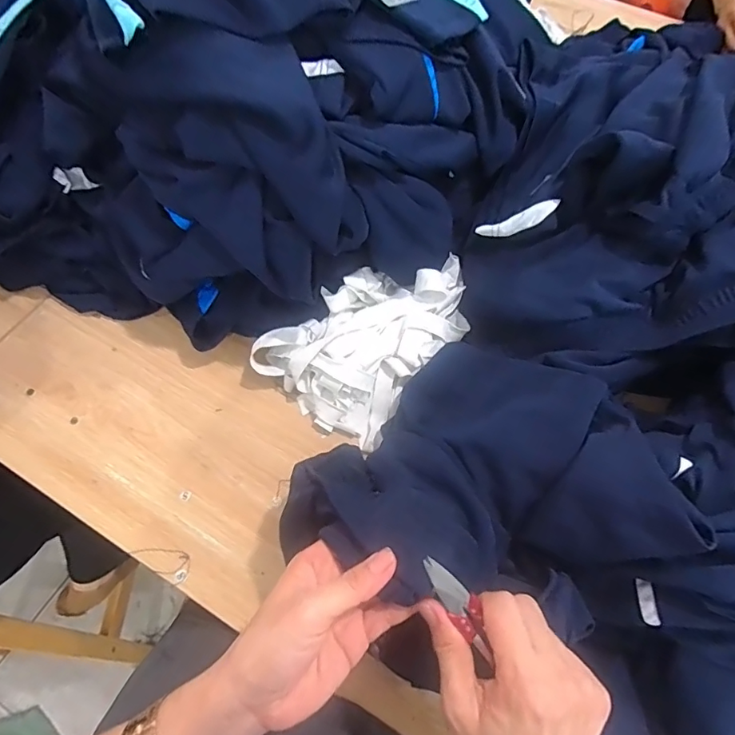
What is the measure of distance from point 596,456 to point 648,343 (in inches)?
5.26

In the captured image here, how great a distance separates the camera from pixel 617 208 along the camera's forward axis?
1.616 ft

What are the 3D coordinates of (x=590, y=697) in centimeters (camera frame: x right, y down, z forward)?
(12.1, 17.8, 26.1)

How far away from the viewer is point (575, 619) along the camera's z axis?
379 mm

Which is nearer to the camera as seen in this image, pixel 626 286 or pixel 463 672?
pixel 463 672

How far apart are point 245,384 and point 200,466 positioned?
0.102m

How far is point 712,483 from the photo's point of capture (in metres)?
0.385

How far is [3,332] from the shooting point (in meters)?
0.572

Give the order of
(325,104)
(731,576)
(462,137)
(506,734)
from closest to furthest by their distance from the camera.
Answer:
1. (506,734)
2. (731,576)
3. (325,104)
4. (462,137)

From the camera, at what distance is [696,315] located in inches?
17.15

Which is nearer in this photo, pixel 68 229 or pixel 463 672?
pixel 463 672

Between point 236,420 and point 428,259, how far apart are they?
0.276 metres

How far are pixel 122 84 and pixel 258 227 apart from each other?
16.0cm

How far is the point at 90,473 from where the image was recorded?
0.497 metres

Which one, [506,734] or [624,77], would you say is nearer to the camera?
[506,734]

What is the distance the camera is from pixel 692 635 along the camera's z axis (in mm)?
364

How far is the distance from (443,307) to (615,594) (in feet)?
1.033

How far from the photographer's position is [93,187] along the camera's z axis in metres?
0.534

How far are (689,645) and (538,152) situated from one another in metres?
0.505

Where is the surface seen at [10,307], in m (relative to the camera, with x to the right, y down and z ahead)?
(-0.431, -0.072, 0.585)

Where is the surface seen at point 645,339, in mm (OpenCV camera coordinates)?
(258, -26, 448)

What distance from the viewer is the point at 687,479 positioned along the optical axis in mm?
384

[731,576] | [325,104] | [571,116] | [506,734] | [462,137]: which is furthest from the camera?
[571,116]
